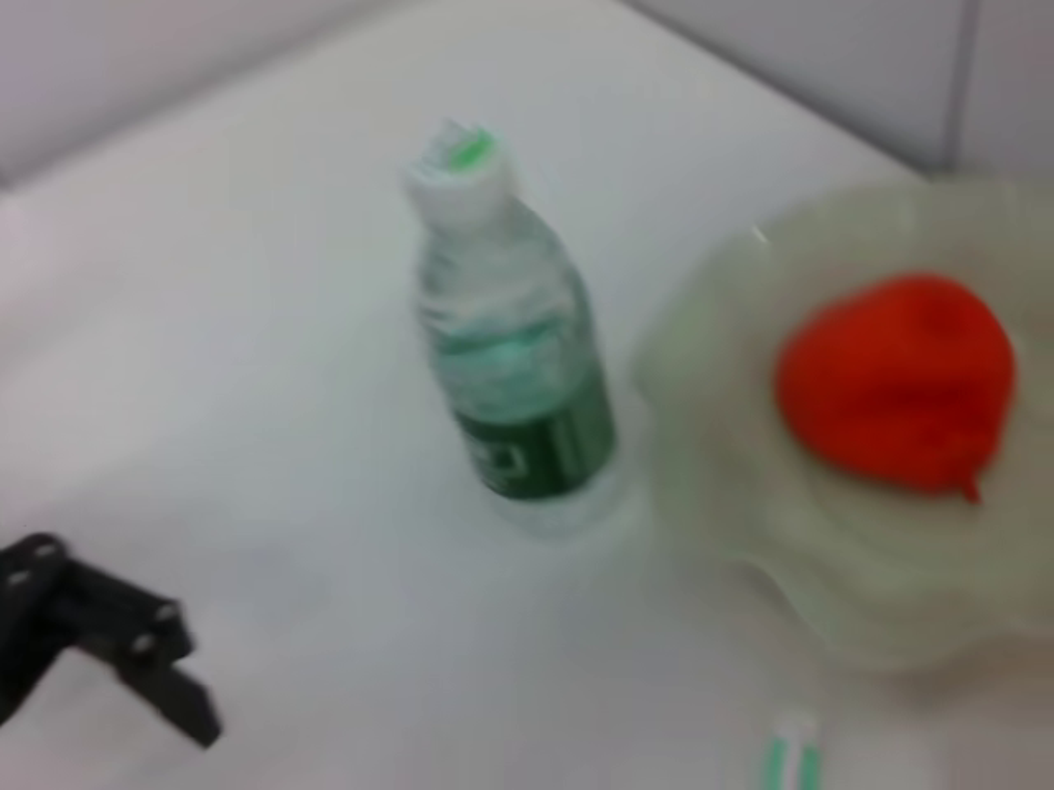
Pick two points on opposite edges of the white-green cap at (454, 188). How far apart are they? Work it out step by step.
Real span ≈ 3.3 cm
Edges: (425, 222), (498, 140)
Span in the image = √((498 - 425)² + (222 - 140)²) = 110 px
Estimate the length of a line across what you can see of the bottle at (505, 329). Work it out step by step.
Real span ≈ 5.6 cm
Edges: (426, 349), (588, 309)
Span in the image = √((588 - 426)² + (349 - 309)²) = 167 px
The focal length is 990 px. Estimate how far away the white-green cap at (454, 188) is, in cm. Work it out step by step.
Depth = focal length · real span / span in the image = 990 · 3.3 / 110 = 29.7 cm
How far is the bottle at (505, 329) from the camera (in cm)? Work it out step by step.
Depth = focal length · real span / span in the image = 990 · 5.6 / 167 = 33.2 cm
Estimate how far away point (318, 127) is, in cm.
64.3
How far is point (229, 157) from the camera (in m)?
0.641
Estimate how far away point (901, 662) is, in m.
0.329
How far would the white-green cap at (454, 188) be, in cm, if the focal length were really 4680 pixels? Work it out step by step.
Depth = focal length · real span / span in the image = 4680 · 3.3 / 110 = 140.4 cm
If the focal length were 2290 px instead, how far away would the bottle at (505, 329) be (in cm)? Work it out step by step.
Depth = focal length · real span / span in the image = 2290 · 5.6 / 167 = 76.8 cm
